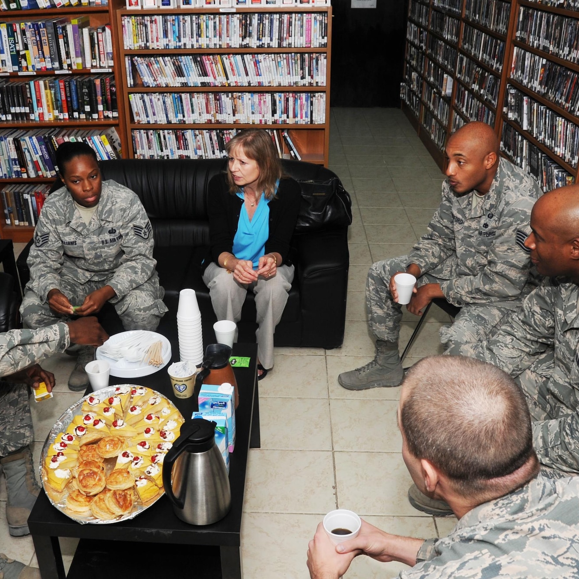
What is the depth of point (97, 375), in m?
2.113
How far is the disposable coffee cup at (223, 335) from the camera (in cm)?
235.9
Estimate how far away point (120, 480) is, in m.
1.705
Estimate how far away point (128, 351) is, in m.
2.258
